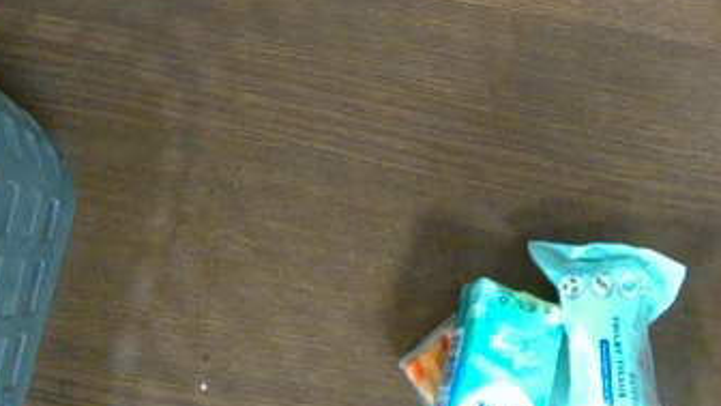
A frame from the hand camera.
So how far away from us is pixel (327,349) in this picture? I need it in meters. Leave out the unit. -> 0.386
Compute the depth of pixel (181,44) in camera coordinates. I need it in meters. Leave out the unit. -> 0.415
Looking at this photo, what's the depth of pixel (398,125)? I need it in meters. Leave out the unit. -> 0.401
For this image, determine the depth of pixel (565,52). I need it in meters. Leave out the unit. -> 0.401
